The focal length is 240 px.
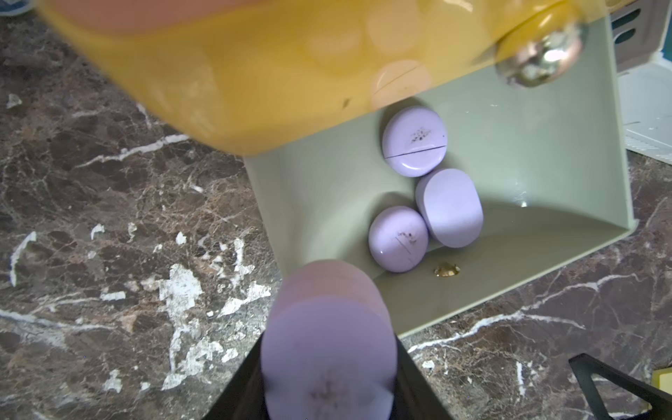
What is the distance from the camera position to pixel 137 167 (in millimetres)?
186

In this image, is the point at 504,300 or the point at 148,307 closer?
the point at 148,307

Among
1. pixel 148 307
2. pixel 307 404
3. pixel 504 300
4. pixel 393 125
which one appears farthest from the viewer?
pixel 504 300

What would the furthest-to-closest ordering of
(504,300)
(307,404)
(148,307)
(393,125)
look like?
(504,300) → (148,307) → (393,125) → (307,404)

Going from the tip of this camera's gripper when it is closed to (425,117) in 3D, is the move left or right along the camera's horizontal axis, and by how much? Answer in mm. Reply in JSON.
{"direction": "right", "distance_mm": 70}

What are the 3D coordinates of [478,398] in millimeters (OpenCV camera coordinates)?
(162, 192, 254)

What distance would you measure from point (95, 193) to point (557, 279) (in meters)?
0.45

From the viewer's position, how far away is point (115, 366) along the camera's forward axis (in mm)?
196

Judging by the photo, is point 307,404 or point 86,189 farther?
point 86,189

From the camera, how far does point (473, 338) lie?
246mm

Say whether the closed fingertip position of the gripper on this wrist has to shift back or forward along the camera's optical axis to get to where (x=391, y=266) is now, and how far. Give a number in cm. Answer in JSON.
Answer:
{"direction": "forward", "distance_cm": 8.5}

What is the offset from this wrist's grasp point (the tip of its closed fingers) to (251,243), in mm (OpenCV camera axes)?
(-67, -23, 109)

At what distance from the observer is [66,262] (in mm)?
184

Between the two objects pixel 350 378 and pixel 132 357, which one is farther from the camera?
pixel 132 357

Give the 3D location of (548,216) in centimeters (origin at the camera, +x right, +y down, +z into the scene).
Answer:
(17.5, 0.5, 18.6)

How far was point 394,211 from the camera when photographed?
0.589 feet

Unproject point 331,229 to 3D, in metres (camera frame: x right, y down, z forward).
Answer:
(0.003, 0.016, 0.198)

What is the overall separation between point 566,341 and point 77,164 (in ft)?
1.64

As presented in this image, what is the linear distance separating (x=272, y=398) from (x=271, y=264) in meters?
0.14

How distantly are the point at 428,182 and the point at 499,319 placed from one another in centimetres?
18.4

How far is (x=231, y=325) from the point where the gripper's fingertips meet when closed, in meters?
0.15

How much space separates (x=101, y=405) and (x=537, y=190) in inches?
15.86

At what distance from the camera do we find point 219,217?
7.81 inches

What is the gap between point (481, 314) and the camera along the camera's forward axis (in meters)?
0.24

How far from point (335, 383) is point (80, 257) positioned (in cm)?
23.0

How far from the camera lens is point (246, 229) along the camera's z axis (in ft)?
0.66

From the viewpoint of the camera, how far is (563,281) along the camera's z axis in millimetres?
258
